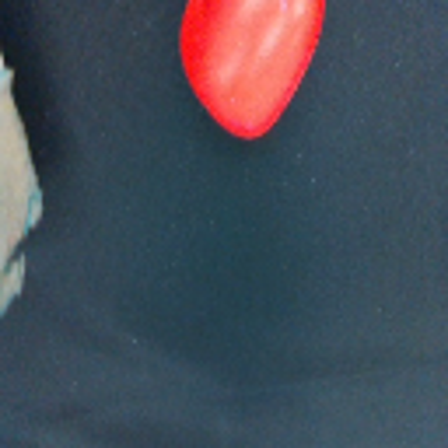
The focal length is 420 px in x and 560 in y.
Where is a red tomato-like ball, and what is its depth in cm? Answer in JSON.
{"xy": [246, 61], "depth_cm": 15.7}
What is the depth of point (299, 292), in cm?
23.4
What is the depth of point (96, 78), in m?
0.19
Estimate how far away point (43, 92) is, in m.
0.19
